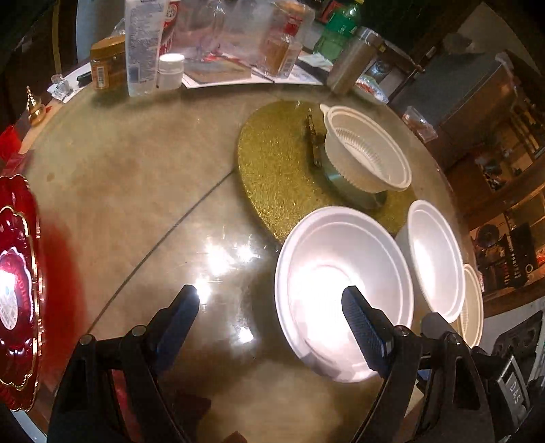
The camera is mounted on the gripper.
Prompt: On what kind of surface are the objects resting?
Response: The objects are resting on a shiny, brownish tabletop.

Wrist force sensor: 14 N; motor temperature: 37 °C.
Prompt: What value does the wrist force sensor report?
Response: The wrist force sensor reports 14 N.

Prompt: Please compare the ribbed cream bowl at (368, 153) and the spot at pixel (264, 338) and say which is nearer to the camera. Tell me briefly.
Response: The closer one is the spot at pixel (264, 338).

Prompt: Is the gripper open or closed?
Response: The gripper is open.

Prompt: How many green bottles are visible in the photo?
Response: One green bottle is visible.

